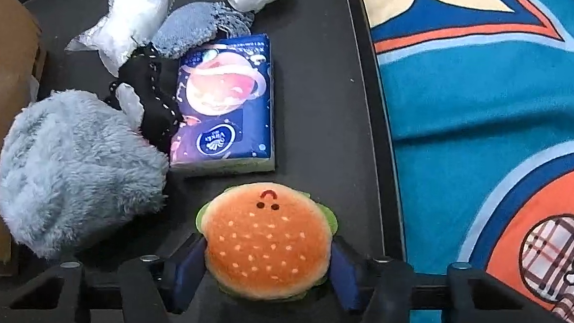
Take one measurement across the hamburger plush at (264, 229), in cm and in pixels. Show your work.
True size ≈ 4.2 cm
Edges: (251, 300), (274, 183)
Size in the image = √((274 - 251)² + (300 - 183)²) = 119 px
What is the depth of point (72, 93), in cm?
15.0
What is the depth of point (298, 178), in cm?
17.0
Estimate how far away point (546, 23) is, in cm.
16.9
